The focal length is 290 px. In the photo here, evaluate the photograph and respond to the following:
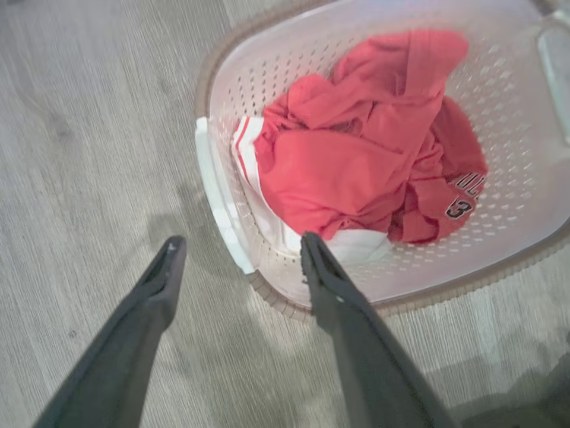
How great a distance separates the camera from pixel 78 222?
1.116 feet

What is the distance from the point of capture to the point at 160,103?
1.151 ft

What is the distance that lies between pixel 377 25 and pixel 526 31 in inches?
4.57

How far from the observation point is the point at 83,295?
0.343 metres

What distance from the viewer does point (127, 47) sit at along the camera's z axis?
34.4 cm

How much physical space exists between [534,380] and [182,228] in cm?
51.5

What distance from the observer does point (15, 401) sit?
33.8 cm

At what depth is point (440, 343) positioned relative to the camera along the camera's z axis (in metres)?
0.397

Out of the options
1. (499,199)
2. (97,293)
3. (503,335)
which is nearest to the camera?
(499,199)

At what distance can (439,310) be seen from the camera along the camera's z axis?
394 mm

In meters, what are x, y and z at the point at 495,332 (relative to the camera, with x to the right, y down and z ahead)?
(0.275, 0.156, 0.406)

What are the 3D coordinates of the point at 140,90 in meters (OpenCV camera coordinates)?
(-0.185, -0.158, 0.348)

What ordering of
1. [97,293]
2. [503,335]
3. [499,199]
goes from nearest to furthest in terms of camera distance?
1. [499,199]
2. [97,293]
3. [503,335]

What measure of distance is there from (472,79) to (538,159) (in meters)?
0.095

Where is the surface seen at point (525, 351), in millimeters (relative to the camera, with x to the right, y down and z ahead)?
(321, 184, 413)

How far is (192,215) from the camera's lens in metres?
0.357

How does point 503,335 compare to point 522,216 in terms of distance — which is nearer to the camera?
point 522,216

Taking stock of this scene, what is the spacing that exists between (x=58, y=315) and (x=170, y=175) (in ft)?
0.761

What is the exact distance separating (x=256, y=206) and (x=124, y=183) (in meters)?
0.180

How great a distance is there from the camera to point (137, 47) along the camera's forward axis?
1.133 ft

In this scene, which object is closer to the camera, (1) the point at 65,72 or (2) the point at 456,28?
(2) the point at 456,28

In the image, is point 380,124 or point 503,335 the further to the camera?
point 503,335
